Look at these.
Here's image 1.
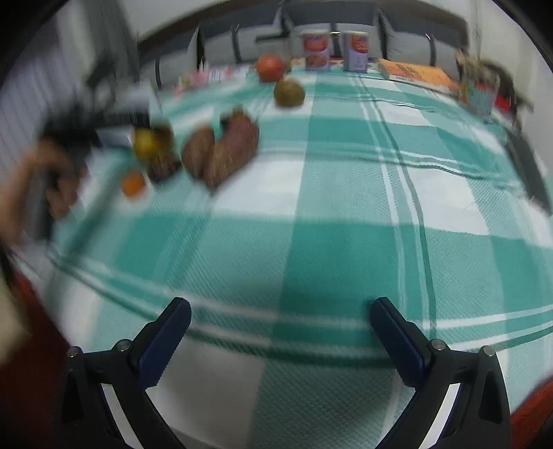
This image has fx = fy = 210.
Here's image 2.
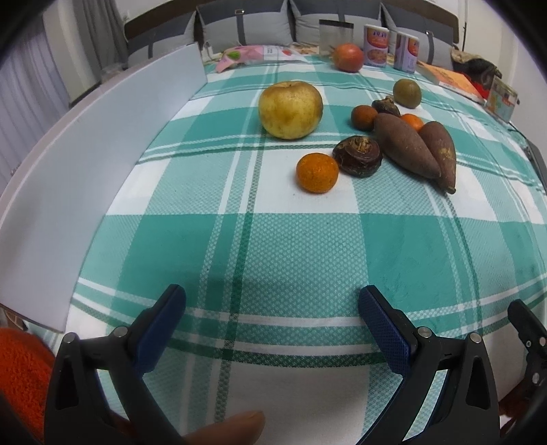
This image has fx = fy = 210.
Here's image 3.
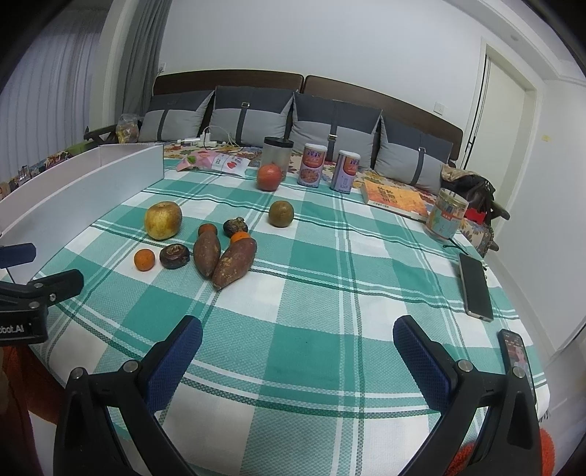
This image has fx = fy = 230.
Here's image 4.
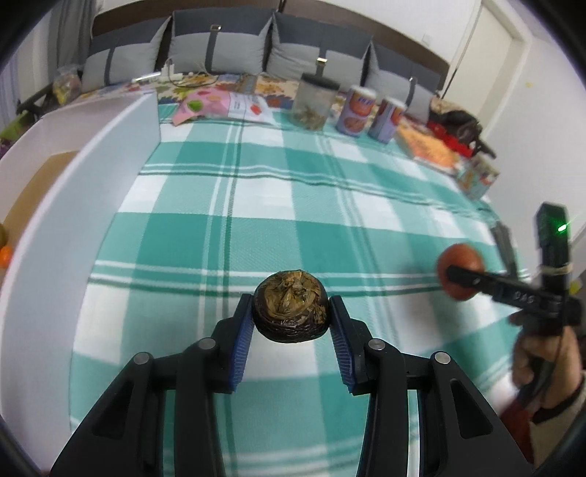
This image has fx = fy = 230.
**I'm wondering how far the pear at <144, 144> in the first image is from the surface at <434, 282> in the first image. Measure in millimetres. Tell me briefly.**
They're about 339 mm apart.

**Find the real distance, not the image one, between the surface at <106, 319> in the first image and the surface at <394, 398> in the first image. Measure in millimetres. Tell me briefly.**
Straight line: 219 mm.

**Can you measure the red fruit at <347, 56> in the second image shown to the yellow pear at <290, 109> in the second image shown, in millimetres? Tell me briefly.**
Around 295 mm, point to point.

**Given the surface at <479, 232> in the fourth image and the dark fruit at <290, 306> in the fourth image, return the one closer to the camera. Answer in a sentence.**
The dark fruit at <290, 306> in the fourth image is nearer.

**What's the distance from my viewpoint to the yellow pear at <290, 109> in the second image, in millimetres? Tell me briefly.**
It's about 163 mm away.

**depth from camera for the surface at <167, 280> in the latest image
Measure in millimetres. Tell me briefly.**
Depth: 195 mm.

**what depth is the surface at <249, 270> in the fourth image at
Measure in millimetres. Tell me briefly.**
Depth: 223 mm.

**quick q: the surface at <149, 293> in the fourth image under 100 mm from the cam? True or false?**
false

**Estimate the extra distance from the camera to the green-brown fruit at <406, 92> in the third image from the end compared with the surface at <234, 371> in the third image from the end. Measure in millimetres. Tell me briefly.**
Close to 121 mm.

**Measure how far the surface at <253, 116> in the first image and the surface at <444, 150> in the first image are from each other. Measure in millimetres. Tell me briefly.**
Roughly 261 mm in a straight line.

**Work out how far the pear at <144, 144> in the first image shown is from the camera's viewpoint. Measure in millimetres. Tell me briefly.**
It's about 221 mm away.

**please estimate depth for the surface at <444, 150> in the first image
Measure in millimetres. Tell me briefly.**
Roughly 184 mm.

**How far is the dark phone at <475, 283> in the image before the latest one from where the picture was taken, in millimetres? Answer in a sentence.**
The camera is 344 mm from the dark phone at <475, 283> in the image before the latest one.

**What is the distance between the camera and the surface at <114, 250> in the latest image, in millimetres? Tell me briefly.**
Somewhere near 196 mm.

